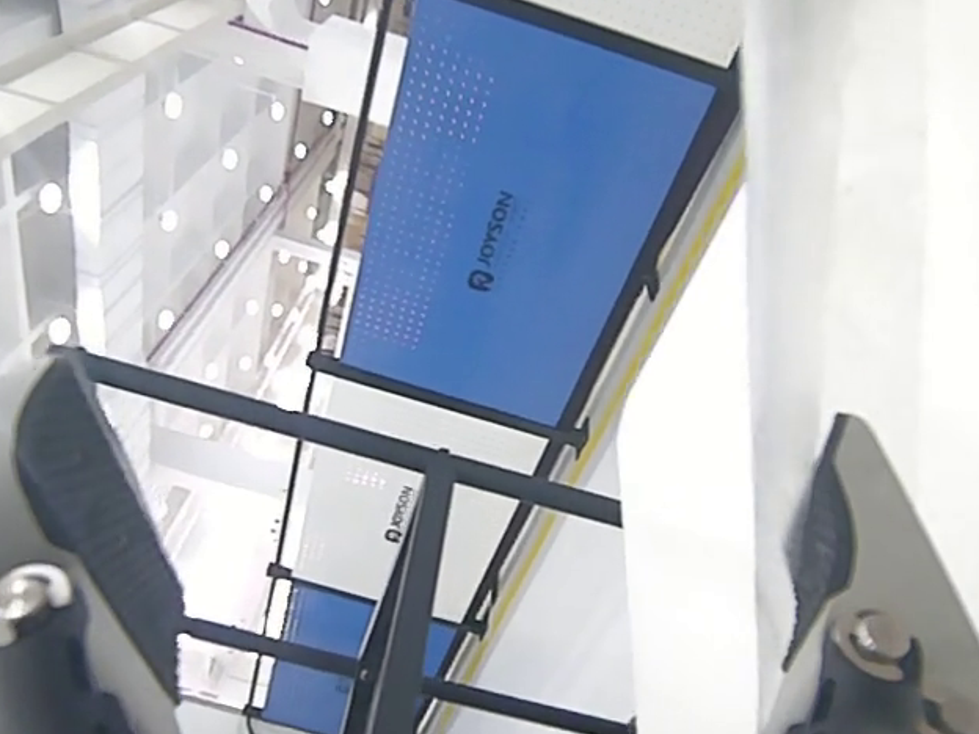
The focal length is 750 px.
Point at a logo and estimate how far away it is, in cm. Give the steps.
Location: (504, 207)
Opposite edges: (478, 290), (505, 190)
Apparent span = sqrt((505 - 478)^2 + (290 - 190)^2) = 104 px
True span: about 37.7 cm
Distance from the camera = focal length * true span / apparent span = 750 * 37.7 / 104 = 271.9 cm
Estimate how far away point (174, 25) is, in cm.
504.5
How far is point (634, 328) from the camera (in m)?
2.72
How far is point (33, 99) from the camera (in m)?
4.33
